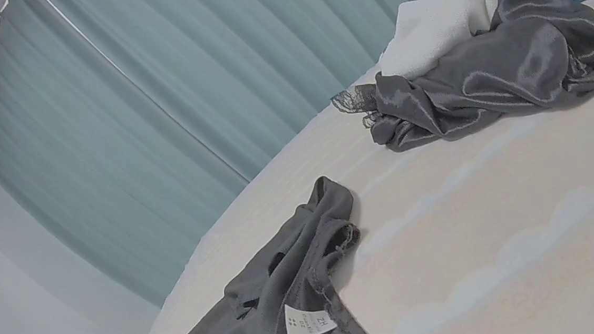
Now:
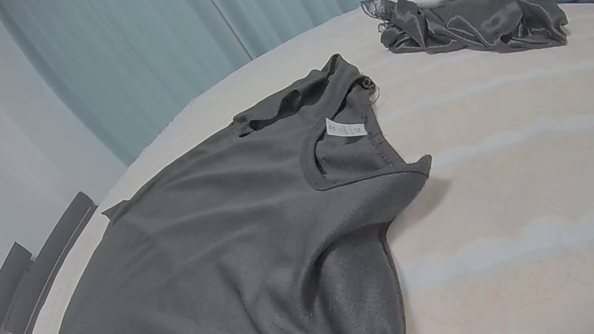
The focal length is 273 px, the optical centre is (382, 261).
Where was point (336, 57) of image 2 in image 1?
[322, 181]
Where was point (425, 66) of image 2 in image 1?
[460, 168]
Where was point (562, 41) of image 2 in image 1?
out of view
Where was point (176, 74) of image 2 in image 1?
[181, 213]
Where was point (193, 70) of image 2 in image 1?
[196, 206]
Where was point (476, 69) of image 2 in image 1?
[553, 154]
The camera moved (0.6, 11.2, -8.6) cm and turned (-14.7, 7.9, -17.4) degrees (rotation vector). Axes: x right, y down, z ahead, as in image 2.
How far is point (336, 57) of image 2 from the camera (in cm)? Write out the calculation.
In image 1: (322, 181)
Lens distortion: too large to triangulate
Estimated depth ~ 32.2 cm
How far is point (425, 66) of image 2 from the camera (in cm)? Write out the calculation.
In image 1: (460, 168)
Lens distortion: too large to triangulate
Estimated depth ~ 24.3 cm
